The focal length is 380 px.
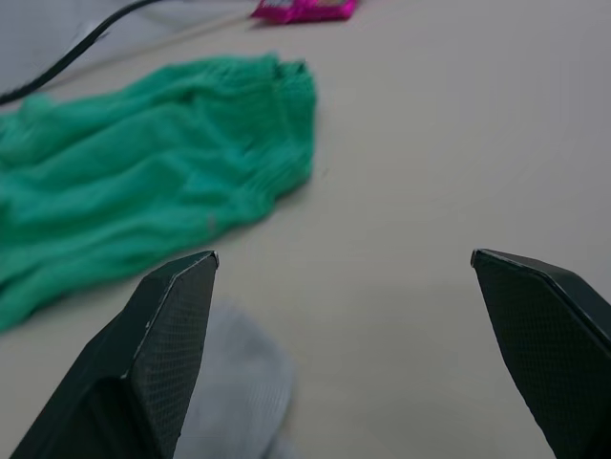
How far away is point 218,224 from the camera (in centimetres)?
21.5

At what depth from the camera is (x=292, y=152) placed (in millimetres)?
238

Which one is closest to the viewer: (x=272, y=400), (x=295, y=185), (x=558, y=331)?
(x=558, y=331)

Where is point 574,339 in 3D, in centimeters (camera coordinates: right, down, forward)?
(4.6, 1.9, 6.3)

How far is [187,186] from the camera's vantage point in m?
0.239

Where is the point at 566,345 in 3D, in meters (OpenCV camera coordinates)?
(0.046, 0.020, 0.065)

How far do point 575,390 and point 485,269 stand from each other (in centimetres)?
3.6

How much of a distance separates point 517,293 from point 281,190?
0.540 feet

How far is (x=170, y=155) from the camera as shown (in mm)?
251

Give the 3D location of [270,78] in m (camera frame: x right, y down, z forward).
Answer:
(-0.024, -0.102, 0.255)

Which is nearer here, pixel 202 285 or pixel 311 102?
pixel 202 285

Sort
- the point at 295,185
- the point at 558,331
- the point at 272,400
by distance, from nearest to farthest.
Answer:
the point at 558,331 → the point at 272,400 → the point at 295,185

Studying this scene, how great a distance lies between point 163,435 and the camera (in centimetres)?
6.3

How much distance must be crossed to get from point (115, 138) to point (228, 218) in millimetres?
108

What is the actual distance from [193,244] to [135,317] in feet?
0.502

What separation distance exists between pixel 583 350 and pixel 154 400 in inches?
2.80

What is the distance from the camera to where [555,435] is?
67 mm

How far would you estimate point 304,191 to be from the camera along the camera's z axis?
22.8 centimetres

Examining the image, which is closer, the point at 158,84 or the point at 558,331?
the point at 558,331

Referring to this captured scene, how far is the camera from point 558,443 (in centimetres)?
6.6

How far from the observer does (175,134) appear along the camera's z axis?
0.844 ft

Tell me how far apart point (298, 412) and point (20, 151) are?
0.892 feet

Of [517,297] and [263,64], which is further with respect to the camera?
[263,64]
